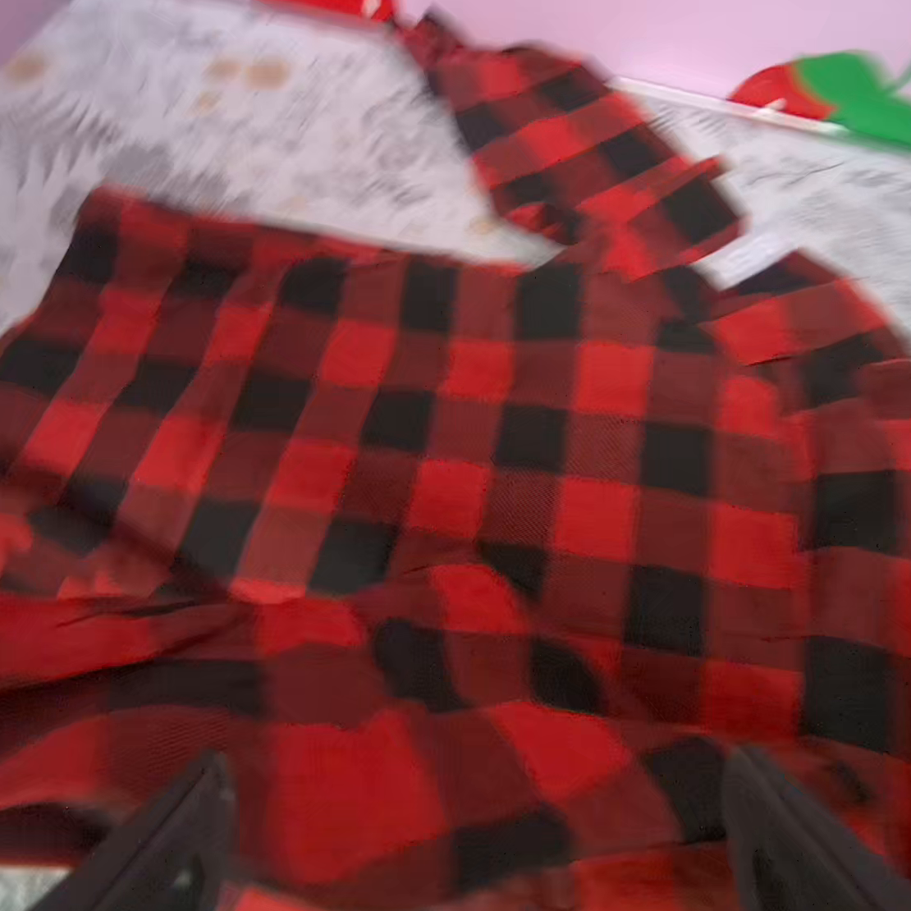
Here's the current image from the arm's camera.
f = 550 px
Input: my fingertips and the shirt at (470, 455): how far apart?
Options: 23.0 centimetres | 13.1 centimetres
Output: 23.0 centimetres
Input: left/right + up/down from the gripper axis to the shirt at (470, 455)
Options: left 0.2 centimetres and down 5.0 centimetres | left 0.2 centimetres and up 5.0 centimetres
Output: left 0.2 centimetres and down 5.0 centimetres
